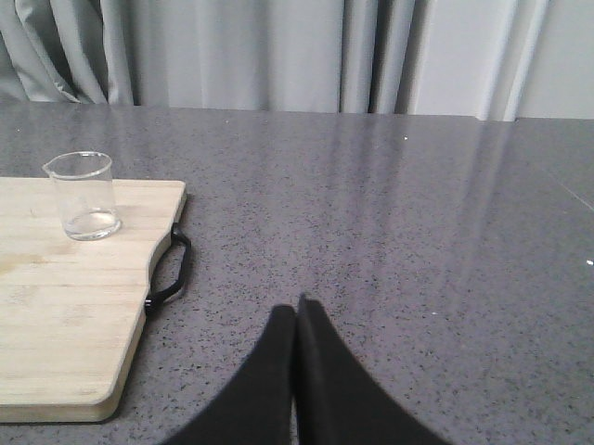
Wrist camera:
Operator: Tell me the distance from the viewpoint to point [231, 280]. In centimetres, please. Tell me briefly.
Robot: About 37.0 cm.
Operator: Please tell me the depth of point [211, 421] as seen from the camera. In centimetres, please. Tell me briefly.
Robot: 6.6 cm or so.
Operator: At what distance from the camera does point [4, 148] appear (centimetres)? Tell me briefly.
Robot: Point [4, 148] sits about 57.7 cm away.
